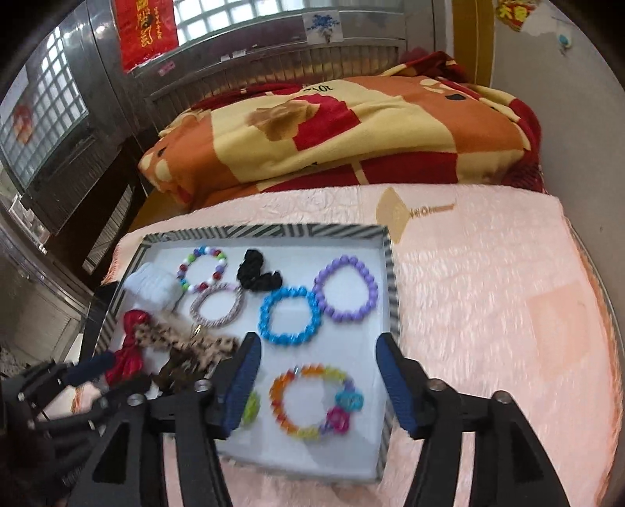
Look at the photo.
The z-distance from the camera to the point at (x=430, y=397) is 3 inches.
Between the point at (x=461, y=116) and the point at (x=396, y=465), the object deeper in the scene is the point at (x=461, y=116).
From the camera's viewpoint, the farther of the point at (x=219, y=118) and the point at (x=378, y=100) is the point at (x=219, y=118).
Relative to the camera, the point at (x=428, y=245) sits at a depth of 10 inches.
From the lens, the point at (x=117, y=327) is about 9 inches away.
